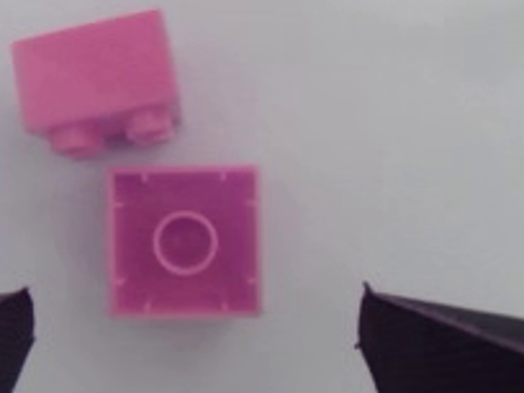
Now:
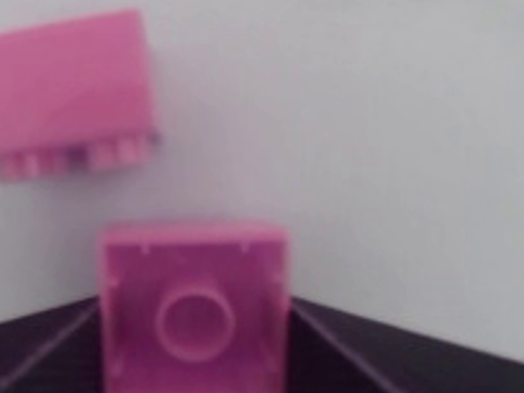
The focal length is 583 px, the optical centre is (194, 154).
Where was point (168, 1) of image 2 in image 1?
[182, 8]
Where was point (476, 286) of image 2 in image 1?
[466, 237]
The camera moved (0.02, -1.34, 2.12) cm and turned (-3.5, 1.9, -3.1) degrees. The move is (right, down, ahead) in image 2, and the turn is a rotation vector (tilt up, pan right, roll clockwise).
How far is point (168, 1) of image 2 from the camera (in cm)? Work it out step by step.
In image 1: (182, 8)
Lens distortion: small
Without the rotation = (182, 8) rotated by (3.5, -1.9, 3.1) degrees = (171, -32)
Shift in y = -32 - 1 = -33 px
Pixels from centre = -32 - 154 = -186 px
Depth = (focal length * move down - pixels from centre * move ahead) / shift = (583 * (-1.34) - (-186) * 2.12) / (-33) = (-781.22 - (-394.32)) / (-33) = -386.9 / (-33) = 11.7 cm
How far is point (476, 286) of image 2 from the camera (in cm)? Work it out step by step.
In image 1: (466, 237)
Lens distortion: too large to triangulate
Estimated depth: about 11.9 cm
